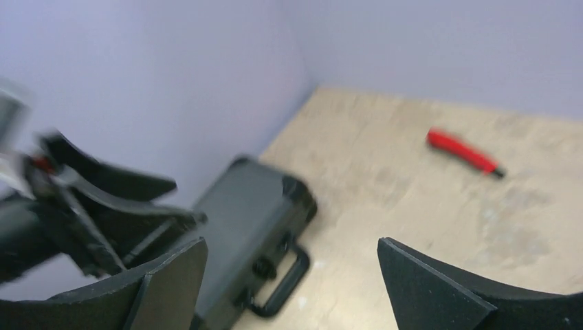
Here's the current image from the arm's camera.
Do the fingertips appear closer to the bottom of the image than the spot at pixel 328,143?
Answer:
Yes.
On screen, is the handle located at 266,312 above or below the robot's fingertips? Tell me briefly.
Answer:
In the camera image, the handle located at 266,312 is below the robot's fingertips.
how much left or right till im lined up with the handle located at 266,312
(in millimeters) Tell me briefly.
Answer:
Something like 48 millimetres left.
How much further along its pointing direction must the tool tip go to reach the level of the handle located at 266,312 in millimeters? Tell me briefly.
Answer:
Roughly 128 millimetres.
